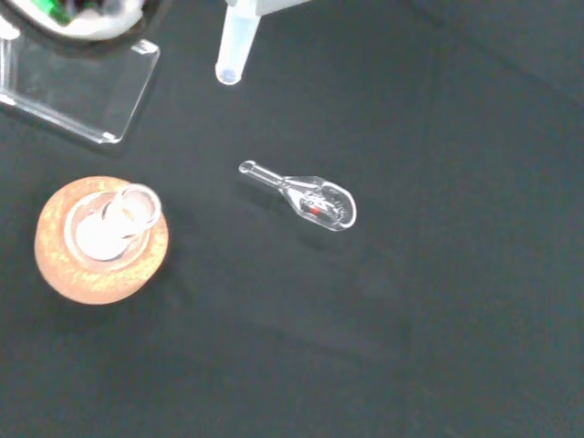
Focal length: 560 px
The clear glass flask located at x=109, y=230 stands 8.7 centimeters high.
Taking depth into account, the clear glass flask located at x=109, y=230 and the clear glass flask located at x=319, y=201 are 19.4 centimeters apart.
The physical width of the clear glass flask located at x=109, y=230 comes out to 4.9 centimeters.
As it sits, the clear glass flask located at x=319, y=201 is 1.9 centimeters tall.
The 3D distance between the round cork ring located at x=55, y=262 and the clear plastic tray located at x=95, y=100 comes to 13.7 centimeters.
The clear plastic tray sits 41.6 centimeters from the camera.
